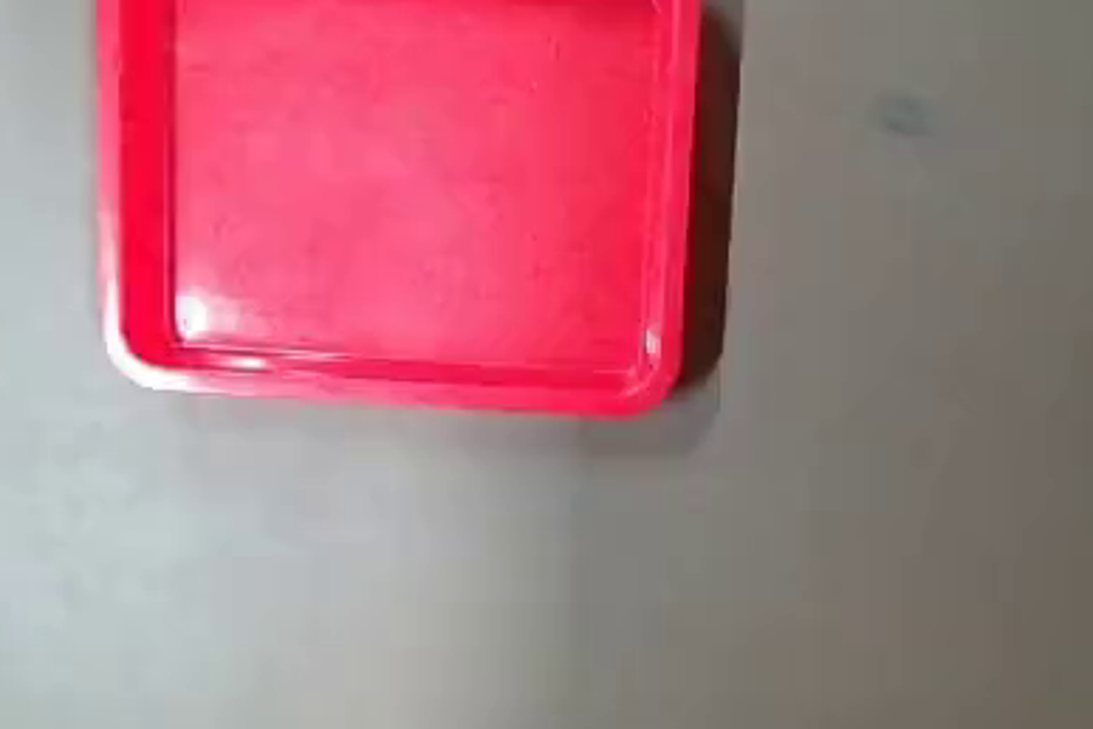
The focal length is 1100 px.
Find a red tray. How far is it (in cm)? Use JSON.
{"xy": [396, 162], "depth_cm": 63.1}
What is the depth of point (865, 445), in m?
0.65
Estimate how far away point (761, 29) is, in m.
0.62
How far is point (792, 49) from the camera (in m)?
0.62
